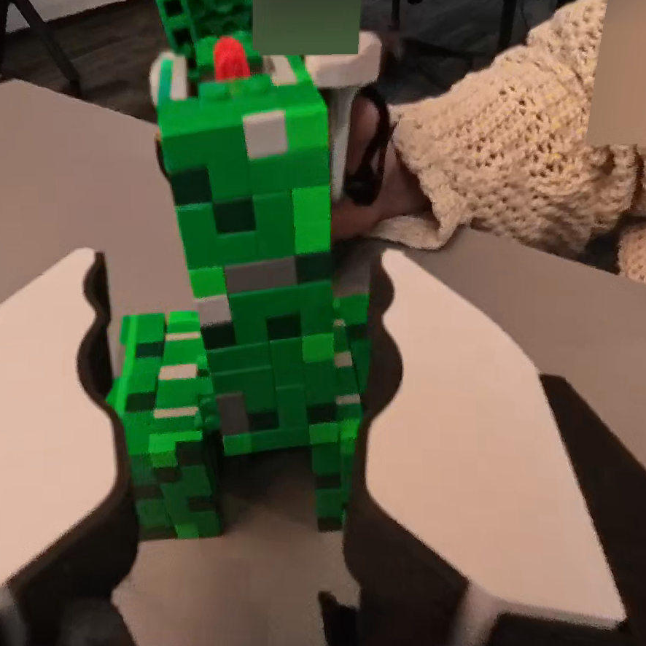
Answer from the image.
1. From the camera's point of view, is the spot at (457, 589) more than 92 millimetres away?
nope
2. From the camera's point of view, is the spot at (523, 542) more than 90 millimetres away?
nope
3. From the camera's point of view, is the spot at (558, 71) more than 640 millimetres away?
nope
4. From the camera's point of view, is the spot at (619, 337) more than 100 millimetres away?
yep
5. From the camera's point of view, is the spot at (593, 332) more than 600 millimetres away?
nope
